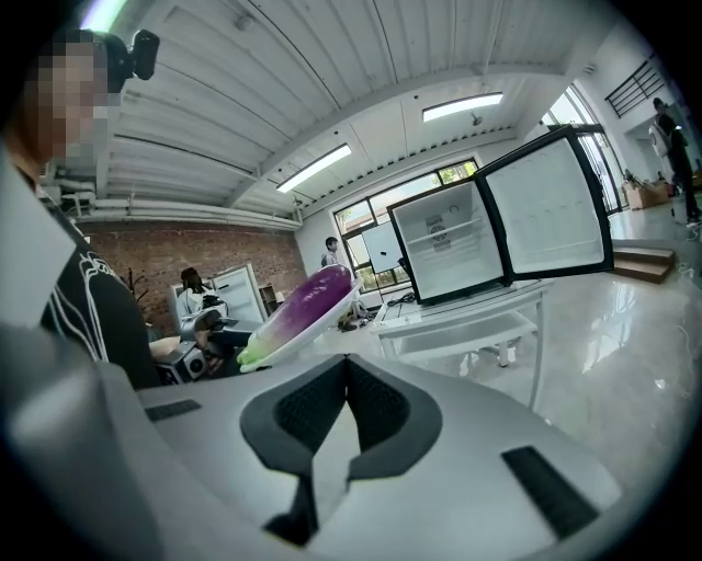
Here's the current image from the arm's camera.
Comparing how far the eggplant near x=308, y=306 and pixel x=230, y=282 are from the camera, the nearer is the eggplant near x=308, y=306.
